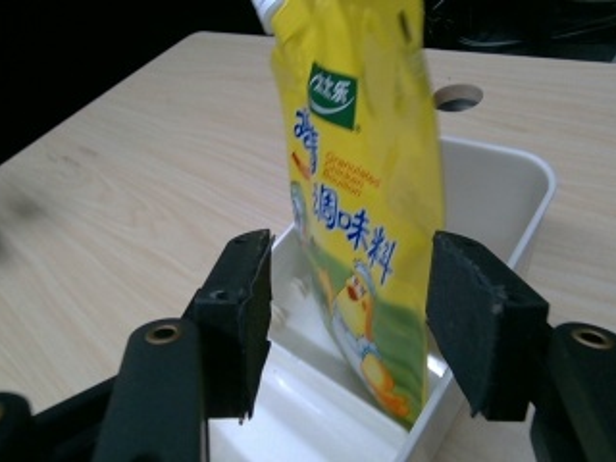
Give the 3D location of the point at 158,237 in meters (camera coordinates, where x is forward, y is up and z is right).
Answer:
(0.396, -0.006, -0.142)

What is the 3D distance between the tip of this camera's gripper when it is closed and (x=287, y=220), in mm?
250

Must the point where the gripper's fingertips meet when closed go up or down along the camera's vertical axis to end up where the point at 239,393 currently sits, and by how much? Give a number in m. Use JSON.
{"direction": "down", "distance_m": 0.020}

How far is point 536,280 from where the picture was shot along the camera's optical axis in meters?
0.263

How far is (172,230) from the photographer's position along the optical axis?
397 millimetres

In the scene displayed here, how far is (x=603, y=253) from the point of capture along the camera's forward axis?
261mm

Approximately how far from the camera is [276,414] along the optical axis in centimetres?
25.1

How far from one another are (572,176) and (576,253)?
0.234 ft

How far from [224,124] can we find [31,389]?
329 mm

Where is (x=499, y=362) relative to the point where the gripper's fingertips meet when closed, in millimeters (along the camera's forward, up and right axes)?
(-40, -14, 24)

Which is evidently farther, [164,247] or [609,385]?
[164,247]

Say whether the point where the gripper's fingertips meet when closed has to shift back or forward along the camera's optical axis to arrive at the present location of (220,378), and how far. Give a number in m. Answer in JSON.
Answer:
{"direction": "back", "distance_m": 0.039}

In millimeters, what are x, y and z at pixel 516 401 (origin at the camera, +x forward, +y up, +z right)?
(74, -30, 37)

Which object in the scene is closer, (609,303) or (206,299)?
(206,299)

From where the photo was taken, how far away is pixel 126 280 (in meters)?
0.371

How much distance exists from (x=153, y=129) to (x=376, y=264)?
18.77 inches

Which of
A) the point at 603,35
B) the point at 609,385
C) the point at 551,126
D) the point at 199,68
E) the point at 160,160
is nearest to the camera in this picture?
the point at 609,385

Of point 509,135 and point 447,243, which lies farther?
point 509,135

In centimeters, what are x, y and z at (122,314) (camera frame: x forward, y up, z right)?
(34.4, -6.9, -15.4)

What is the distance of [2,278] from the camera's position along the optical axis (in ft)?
1.398

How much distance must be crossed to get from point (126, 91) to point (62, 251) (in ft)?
1.108

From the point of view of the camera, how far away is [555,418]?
65 millimetres

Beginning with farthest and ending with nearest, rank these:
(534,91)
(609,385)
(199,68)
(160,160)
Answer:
(199,68)
(160,160)
(534,91)
(609,385)

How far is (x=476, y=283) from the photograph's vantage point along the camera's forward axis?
0.256ft

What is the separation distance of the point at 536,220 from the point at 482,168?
0.180ft

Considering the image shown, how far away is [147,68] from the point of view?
2.303 ft

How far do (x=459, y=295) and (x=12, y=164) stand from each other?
705 mm
